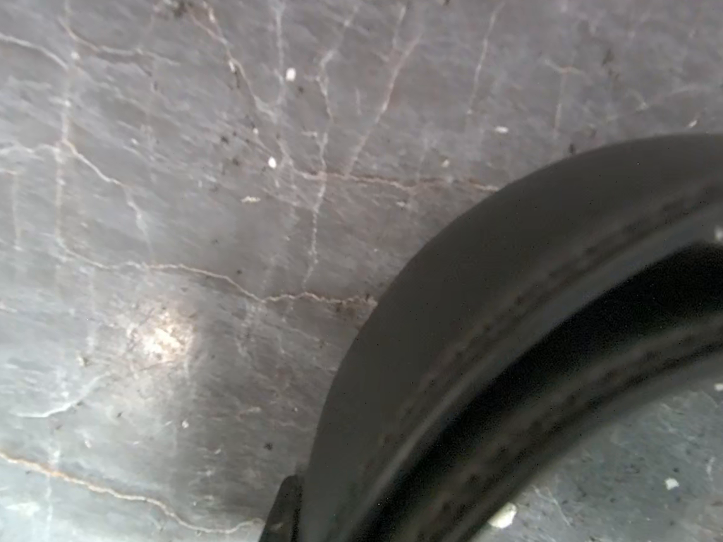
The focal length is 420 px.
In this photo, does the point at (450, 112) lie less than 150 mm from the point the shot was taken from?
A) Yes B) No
A) Yes
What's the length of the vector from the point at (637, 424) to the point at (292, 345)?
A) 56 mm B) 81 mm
B) 81 mm
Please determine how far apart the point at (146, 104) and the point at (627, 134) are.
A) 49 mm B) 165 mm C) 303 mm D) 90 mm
D) 90 mm
